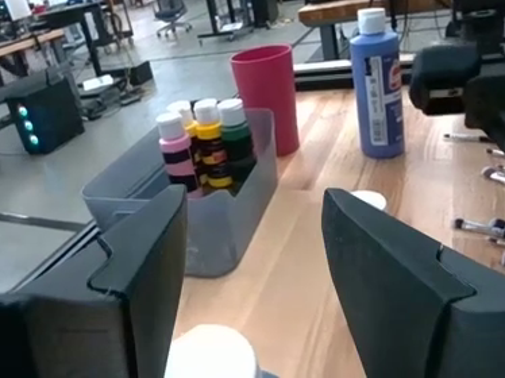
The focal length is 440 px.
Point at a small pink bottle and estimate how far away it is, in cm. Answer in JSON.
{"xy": [176, 142], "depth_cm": 45.5}
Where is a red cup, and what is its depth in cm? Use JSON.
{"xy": [262, 65], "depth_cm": 50.9}
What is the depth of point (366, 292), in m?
0.082
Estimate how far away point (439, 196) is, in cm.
40.7
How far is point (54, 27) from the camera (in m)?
3.672
